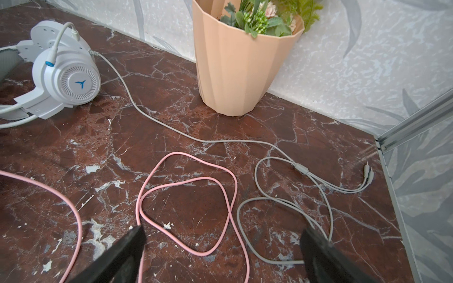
If the gripper moved a little to the left in this view, would it get closer to the white headphones?
A) yes
B) no
Answer: A) yes
Dragging the white headphones to the left in the image: away from the centre or toward the centre?
A) away from the centre
B) toward the centre
Answer: A) away from the centre
